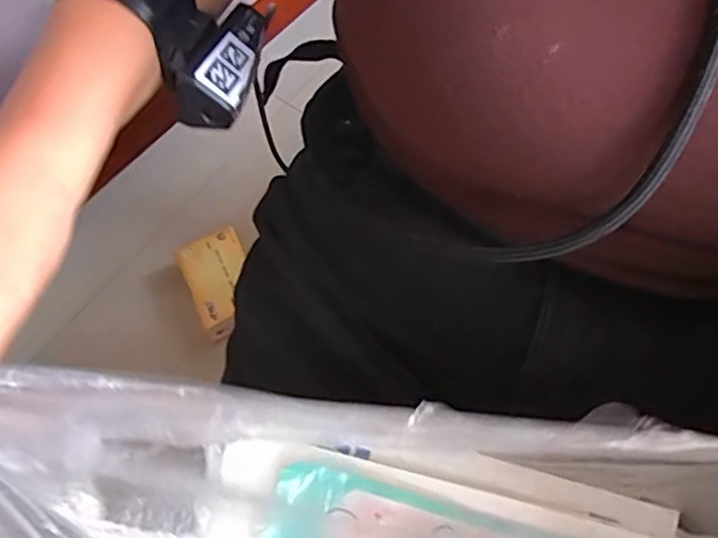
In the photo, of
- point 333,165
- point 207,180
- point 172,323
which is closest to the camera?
point 333,165

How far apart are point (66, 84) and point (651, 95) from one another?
0.238m

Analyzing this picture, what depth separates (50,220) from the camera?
0.873ft

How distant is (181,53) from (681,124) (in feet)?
0.762

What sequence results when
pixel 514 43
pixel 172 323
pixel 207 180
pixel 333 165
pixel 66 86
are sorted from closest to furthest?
pixel 514 43 < pixel 66 86 < pixel 333 165 < pixel 172 323 < pixel 207 180

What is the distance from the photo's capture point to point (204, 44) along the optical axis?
31.9cm

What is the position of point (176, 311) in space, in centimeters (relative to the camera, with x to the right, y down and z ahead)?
(-26.8, 6.1, 93.0)

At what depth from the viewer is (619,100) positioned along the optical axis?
0.647 ft

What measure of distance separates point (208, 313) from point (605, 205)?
72.3 cm

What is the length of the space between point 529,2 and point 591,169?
59 millimetres

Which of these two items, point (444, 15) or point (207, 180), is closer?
point (444, 15)

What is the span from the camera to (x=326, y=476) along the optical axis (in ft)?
0.952

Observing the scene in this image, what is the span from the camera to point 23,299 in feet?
0.825

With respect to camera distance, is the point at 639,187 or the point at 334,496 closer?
the point at 639,187

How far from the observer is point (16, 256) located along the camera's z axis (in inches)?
9.91

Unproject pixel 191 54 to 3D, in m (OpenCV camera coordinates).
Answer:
(-0.085, -0.109, 0.317)

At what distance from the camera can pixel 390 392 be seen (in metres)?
0.336

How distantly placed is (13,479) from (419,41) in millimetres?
220

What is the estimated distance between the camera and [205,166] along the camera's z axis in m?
1.017

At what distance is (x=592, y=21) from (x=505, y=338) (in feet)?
0.536

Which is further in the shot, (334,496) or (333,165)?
(333,165)

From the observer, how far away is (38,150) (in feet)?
0.875

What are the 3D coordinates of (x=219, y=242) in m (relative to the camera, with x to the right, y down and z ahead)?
(-0.203, -0.040, 0.916)
